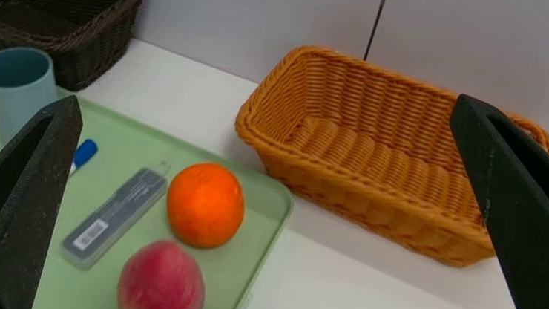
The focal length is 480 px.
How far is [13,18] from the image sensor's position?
68.9 cm

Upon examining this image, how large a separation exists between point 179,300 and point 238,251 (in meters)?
0.11

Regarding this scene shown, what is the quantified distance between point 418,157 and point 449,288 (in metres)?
0.17

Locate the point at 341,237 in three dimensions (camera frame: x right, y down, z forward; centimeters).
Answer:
(6.7, 8.4, 50.5)

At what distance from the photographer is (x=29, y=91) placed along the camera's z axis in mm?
442

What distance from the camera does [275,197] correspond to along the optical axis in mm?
520

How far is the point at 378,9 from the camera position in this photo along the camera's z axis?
539 mm

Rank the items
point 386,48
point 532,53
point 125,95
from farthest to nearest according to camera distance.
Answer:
point 125,95
point 386,48
point 532,53

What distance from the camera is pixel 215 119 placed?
608 millimetres

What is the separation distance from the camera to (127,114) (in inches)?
23.19

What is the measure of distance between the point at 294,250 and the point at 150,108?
0.871 feet

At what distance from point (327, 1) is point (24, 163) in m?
0.50

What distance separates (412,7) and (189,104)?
0.950ft

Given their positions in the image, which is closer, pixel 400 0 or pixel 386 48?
pixel 400 0

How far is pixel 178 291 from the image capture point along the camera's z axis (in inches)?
14.14

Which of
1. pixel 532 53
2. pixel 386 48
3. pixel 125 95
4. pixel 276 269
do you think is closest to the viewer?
pixel 276 269

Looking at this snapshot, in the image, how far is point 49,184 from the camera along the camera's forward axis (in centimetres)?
10.2

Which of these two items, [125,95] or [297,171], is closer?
[297,171]

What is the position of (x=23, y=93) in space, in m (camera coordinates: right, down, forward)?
(-0.241, -0.058, 0.439)

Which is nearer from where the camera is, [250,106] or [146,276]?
[146,276]

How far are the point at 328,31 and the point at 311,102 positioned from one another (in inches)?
3.57

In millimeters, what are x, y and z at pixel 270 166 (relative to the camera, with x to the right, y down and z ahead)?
(-5, 13, 506)

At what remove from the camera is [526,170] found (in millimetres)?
103
